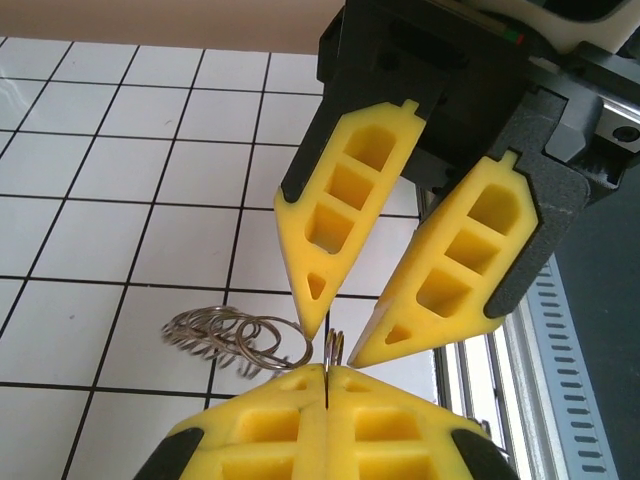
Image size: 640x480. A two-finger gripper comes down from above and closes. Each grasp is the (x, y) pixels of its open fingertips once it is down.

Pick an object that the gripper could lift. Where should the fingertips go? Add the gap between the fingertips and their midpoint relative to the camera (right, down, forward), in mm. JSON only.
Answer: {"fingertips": [[229, 346], [290, 381]], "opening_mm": 63, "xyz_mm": [-52, 107, 349]}

